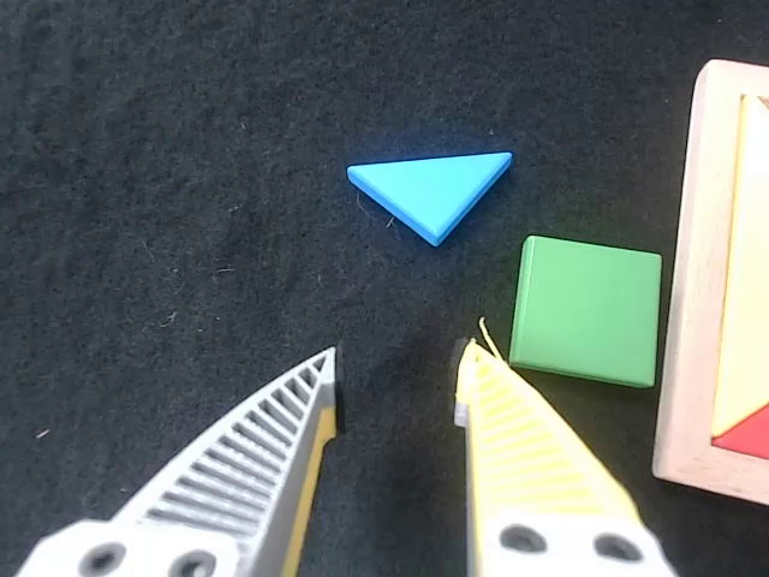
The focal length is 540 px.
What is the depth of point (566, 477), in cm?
8.4
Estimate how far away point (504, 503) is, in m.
0.081
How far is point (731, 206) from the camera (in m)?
0.148
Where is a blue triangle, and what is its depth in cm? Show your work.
Location: (435, 188)
Opposite edges: (429, 159), (436, 245)
Size in pixels = √((436 - 429)² + (245 - 159)²) = 86 px
Actual size ≈ 2.6 cm
Distance from the camera = focal length · actual size / size in pixels = 540 · 2.6 / 86 = 16.3 cm
